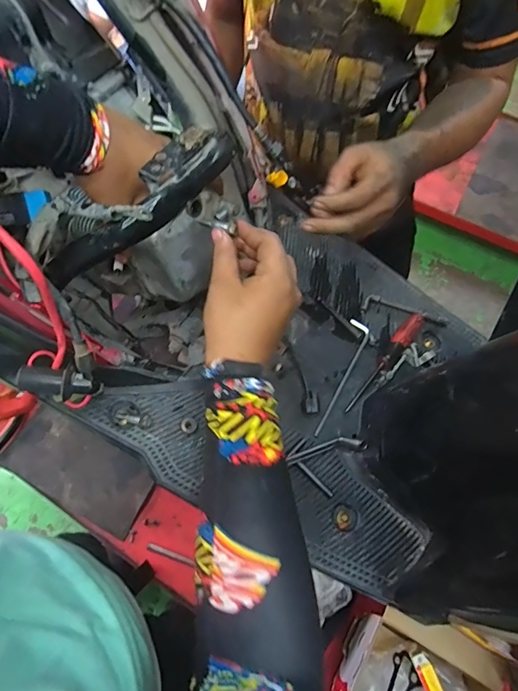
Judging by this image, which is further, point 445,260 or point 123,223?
point 445,260

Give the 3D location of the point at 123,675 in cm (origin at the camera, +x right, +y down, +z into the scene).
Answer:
(-9.5, 23.3, 29.4)

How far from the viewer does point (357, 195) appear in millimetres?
418

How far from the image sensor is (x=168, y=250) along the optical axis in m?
0.417

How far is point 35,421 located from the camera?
0.748m

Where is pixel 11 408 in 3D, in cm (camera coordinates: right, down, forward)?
(-23.5, 6.0, 39.6)

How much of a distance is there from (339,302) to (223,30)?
1.798ft

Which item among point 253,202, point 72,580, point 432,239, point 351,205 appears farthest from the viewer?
point 432,239

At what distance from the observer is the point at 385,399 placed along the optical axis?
47.4 centimetres

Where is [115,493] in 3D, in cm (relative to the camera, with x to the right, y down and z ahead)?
(-24.0, 24.8, 70.0)

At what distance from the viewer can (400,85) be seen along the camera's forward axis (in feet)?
1.944

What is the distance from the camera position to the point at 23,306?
0.349m

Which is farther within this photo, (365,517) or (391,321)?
(391,321)

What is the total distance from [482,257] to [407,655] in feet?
5.282

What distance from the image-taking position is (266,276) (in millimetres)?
354

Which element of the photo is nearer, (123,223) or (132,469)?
(123,223)

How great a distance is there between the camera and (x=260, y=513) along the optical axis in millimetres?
332

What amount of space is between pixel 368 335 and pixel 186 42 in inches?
15.99

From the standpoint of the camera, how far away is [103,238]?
33.4 cm

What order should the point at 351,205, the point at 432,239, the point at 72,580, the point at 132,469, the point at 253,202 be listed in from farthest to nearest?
the point at 432,239 → the point at 132,469 → the point at 253,202 → the point at 351,205 → the point at 72,580

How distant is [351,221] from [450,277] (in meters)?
1.547

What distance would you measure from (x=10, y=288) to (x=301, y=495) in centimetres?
35.0

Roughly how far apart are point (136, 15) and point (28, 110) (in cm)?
26.6
